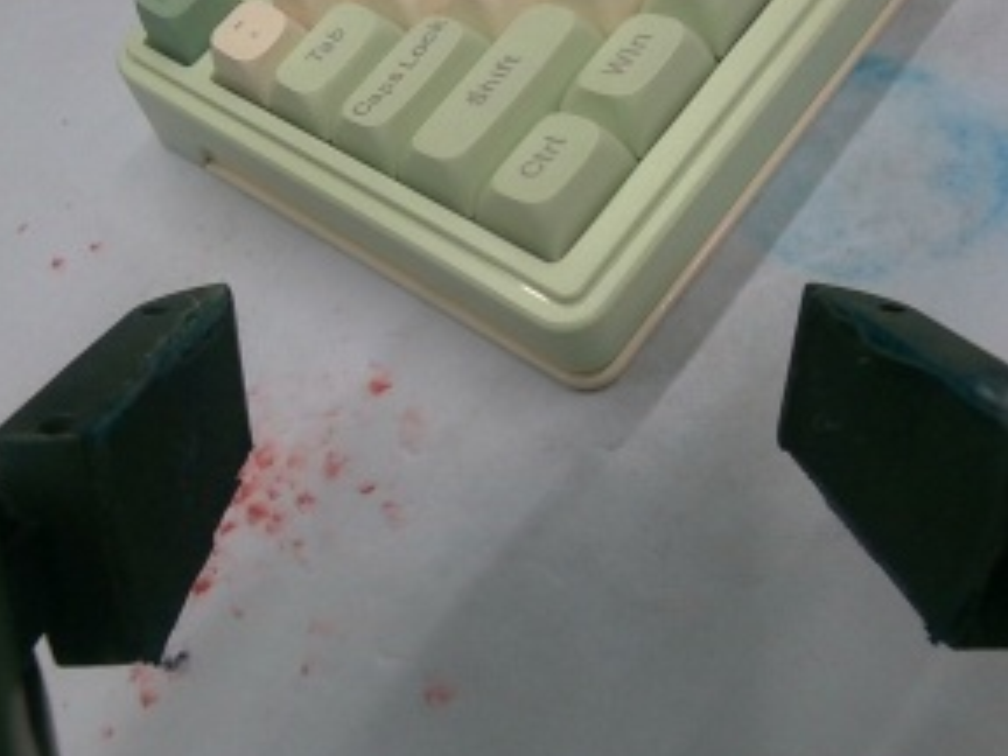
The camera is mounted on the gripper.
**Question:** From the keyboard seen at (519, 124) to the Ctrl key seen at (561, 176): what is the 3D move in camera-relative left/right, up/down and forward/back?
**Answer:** Right by 0.6 centimetres, down by 1.2 centimetres and back by 1.1 centimetres.

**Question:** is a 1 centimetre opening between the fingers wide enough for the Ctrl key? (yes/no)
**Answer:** No.

